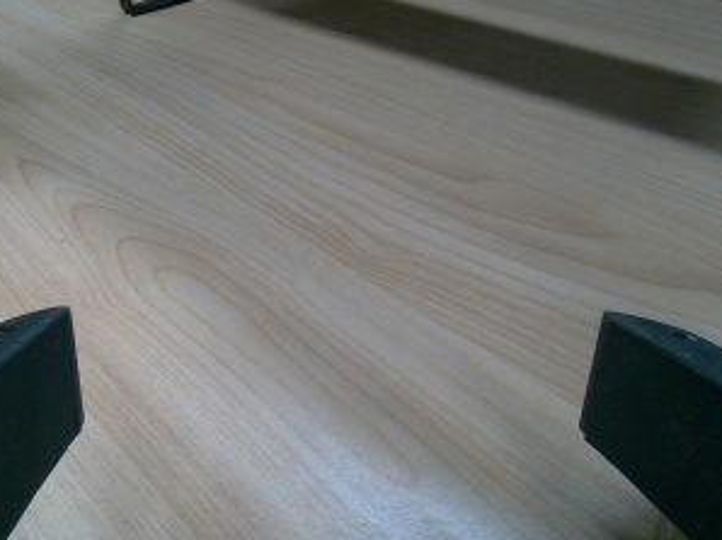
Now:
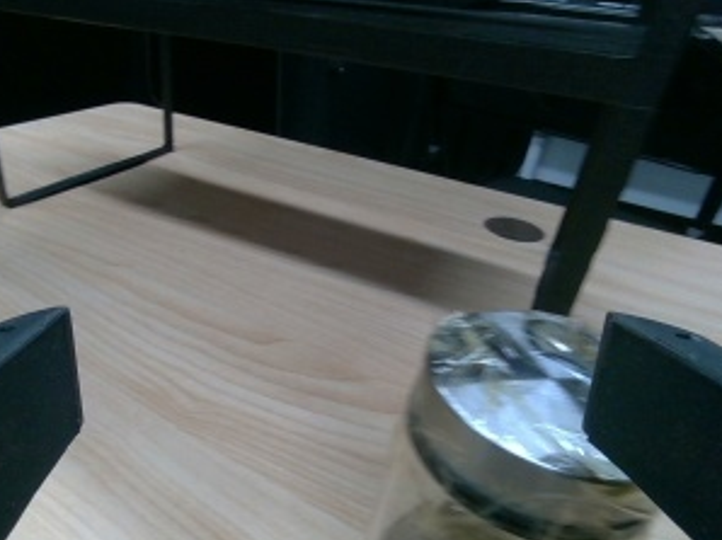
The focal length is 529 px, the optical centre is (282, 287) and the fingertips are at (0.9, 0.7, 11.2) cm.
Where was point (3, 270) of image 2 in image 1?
[130, 80]
